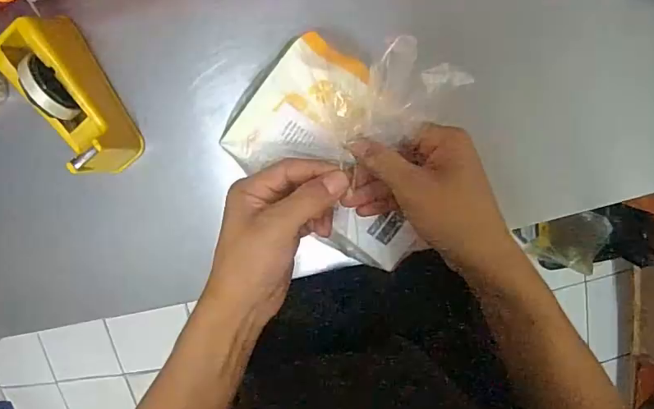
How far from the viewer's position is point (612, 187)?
0.56 m

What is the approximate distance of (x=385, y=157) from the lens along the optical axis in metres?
0.33

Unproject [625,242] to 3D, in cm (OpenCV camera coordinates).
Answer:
(68.6, 7.4, 101.3)

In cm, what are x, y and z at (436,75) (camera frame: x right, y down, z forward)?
(7.2, -8.4, 31.9)

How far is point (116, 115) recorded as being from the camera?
0.53m

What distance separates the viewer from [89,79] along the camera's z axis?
50.9 cm

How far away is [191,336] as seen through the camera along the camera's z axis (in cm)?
34.2

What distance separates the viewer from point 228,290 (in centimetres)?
33.3

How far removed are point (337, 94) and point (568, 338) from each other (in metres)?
0.25

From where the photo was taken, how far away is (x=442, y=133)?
33.4cm

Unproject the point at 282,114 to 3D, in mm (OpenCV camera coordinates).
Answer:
(-33, -70, 388)

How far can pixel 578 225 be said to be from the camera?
41.29 inches

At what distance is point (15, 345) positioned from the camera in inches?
59.34
